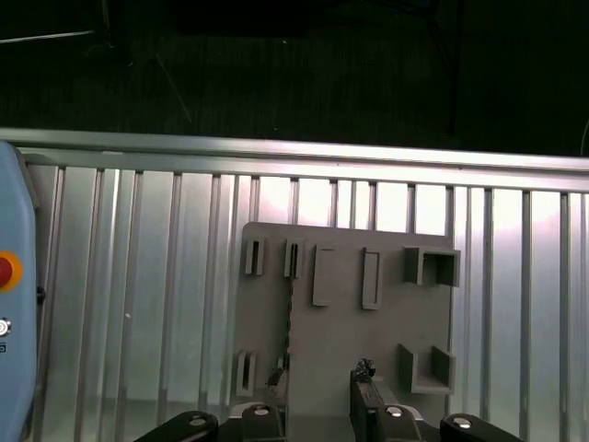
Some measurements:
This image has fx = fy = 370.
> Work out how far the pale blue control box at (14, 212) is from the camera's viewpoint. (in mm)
329
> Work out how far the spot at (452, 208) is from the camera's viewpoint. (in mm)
371
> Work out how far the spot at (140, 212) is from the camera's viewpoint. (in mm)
367
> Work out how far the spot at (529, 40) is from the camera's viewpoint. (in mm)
1234
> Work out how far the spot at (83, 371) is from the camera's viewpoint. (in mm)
356
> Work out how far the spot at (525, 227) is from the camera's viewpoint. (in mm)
369
